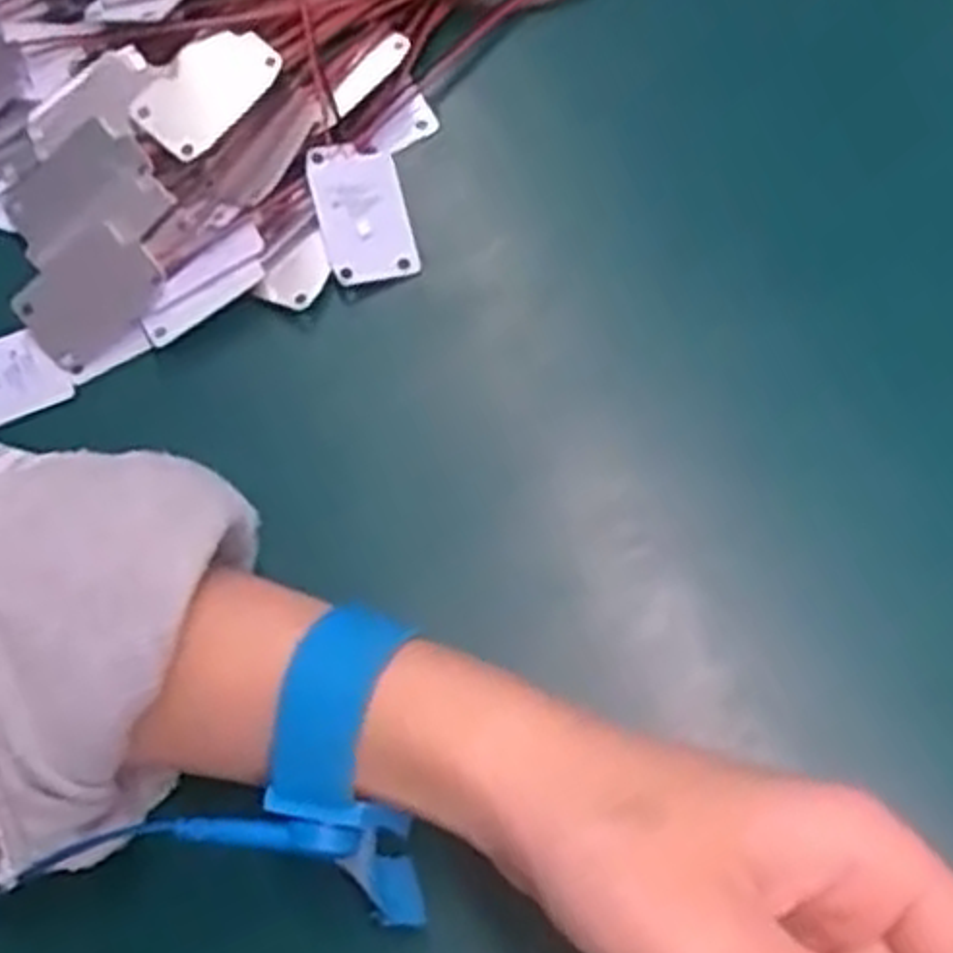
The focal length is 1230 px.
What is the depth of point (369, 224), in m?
0.34
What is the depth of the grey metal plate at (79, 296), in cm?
33.8
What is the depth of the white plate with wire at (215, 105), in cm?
34.1
